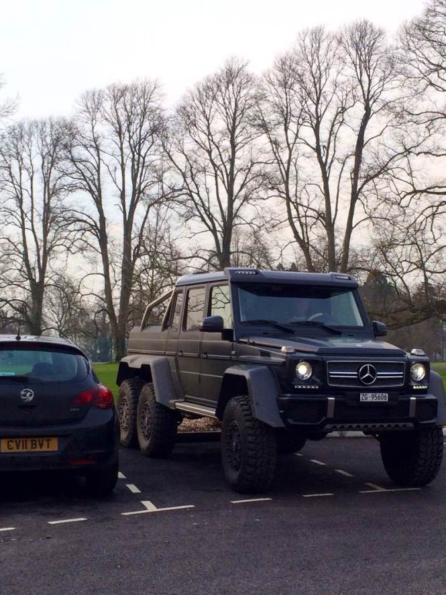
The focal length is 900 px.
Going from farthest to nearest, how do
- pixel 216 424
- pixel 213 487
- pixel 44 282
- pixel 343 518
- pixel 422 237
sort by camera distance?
pixel 44 282 → pixel 422 237 → pixel 216 424 → pixel 213 487 → pixel 343 518

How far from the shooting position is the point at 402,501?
342 inches

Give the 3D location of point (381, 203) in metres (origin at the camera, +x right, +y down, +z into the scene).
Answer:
(6.84, -4.03, 38.39)

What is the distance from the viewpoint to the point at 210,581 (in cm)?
575

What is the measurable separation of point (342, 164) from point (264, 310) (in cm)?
3405

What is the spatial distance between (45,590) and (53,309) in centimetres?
4919

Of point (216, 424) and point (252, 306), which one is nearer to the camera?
point (252, 306)

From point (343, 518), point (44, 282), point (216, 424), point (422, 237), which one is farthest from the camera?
point (44, 282)

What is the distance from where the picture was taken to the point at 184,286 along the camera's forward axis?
1157 cm

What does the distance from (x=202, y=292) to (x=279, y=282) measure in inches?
43.8

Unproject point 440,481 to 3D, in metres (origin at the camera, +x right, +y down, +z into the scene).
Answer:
(2.47, 2.09, 10.01)

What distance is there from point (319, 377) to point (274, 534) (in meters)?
1.87

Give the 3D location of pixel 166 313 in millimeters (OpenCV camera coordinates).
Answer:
(-748, 219, 12006)

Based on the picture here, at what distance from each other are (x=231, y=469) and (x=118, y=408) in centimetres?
411

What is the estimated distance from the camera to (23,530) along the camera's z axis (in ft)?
24.1

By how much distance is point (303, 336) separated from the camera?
9642 mm

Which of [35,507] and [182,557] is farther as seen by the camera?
[35,507]

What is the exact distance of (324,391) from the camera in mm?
8526

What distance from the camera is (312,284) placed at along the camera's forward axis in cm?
1035

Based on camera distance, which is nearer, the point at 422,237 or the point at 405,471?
the point at 405,471

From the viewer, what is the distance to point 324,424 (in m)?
8.46

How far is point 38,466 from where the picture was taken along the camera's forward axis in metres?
8.15

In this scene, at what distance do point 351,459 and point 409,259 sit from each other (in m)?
22.8
